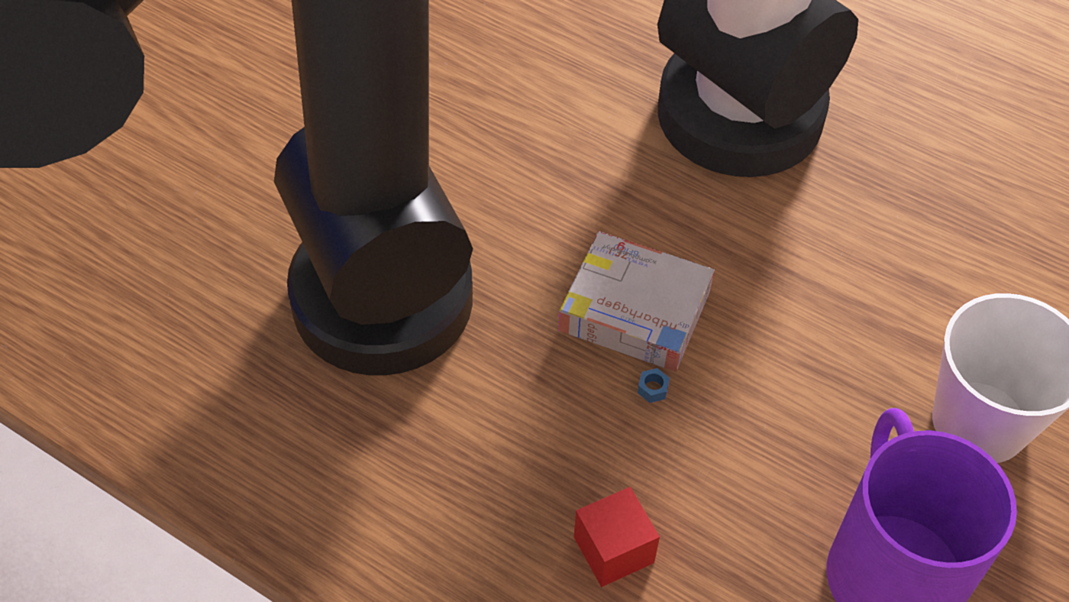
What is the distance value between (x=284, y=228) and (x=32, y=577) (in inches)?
29.85

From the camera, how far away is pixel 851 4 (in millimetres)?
1160

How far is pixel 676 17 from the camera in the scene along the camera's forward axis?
0.996 meters

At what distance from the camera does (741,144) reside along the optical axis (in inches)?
40.26

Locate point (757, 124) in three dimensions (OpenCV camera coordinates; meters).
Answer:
(0.166, -0.132, 1.034)

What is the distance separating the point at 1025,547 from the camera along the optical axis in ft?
2.880

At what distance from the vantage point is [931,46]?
1133mm

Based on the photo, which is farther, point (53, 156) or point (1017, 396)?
point (1017, 396)

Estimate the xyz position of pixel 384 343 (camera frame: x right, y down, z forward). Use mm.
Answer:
(-99, 28, 917)

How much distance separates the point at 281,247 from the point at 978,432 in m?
0.496

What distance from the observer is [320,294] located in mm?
939

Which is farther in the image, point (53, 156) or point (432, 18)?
point (432, 18)

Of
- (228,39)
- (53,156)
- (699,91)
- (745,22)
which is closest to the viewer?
(53,156)

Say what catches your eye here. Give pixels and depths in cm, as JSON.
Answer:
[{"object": "box", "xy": [636, 300], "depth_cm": 95.1}, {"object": "nut", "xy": [653, 377], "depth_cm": 94.0}]

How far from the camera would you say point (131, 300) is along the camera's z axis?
38.43 inches

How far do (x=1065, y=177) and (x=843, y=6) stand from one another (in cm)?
23.5

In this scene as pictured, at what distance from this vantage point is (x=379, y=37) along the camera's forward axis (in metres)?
0.727

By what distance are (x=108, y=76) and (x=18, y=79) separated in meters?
0.038
